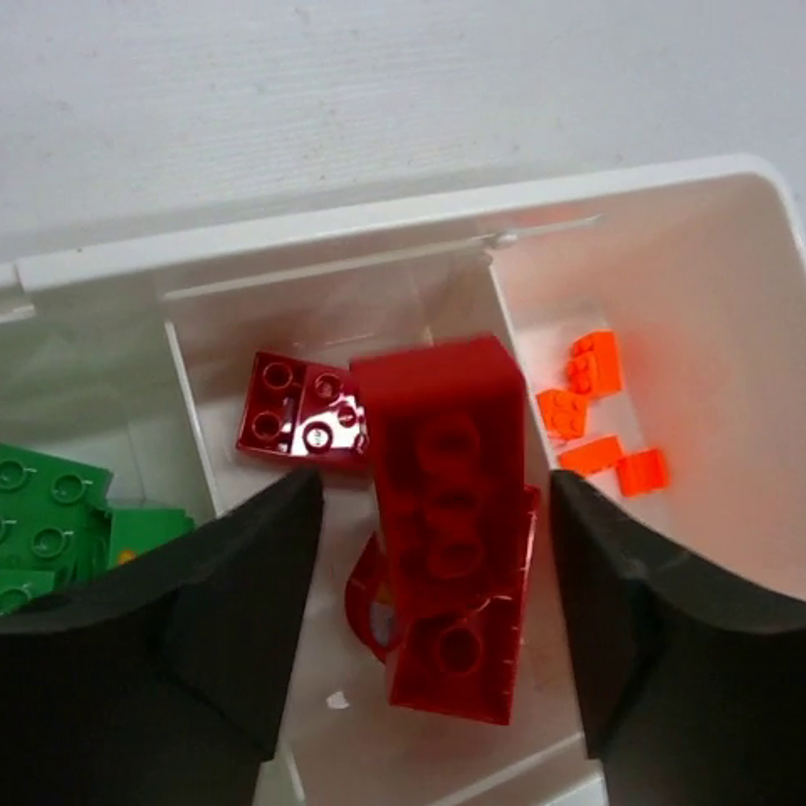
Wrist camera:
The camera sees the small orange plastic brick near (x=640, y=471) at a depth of 10.1in.
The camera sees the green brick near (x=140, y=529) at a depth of 6.8in.
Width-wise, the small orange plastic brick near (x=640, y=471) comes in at 0.8in.
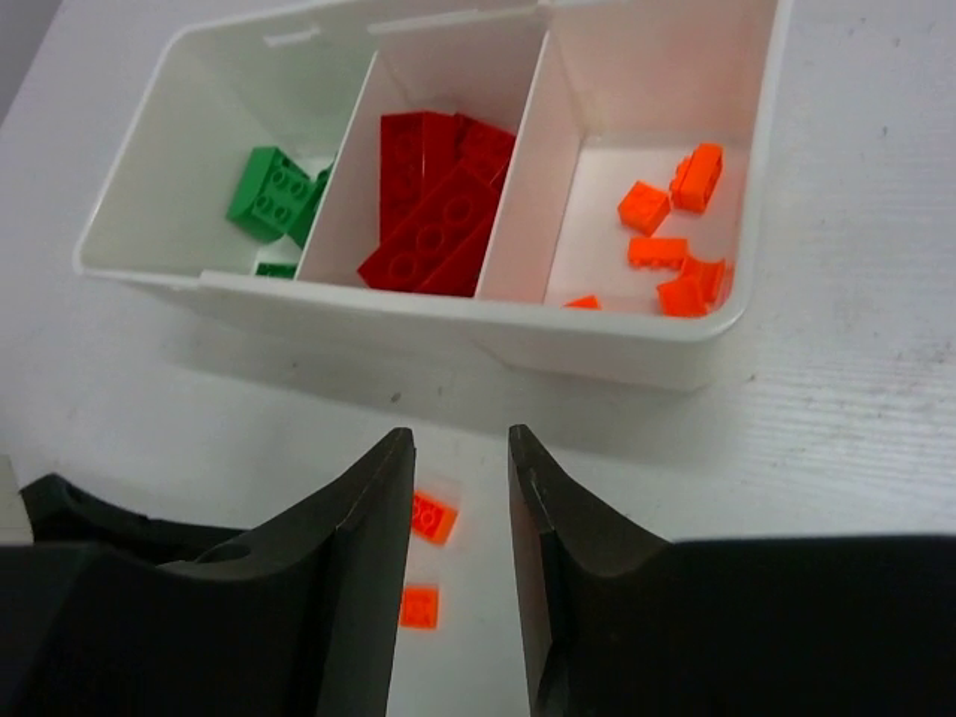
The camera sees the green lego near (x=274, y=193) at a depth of 12.8in.
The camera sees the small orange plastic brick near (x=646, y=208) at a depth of 9.8in.
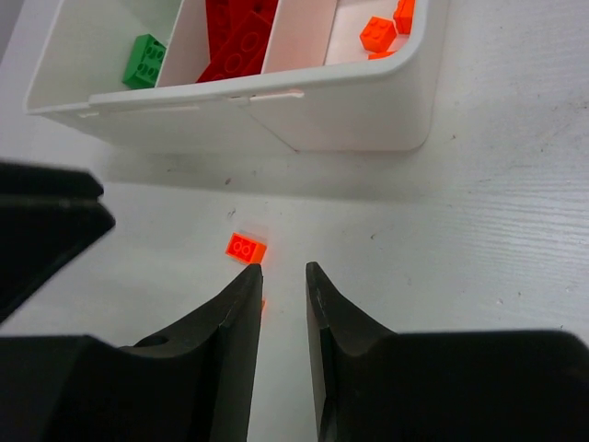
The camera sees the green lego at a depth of 12.3in.
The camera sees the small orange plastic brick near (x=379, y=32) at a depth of 8.8in.
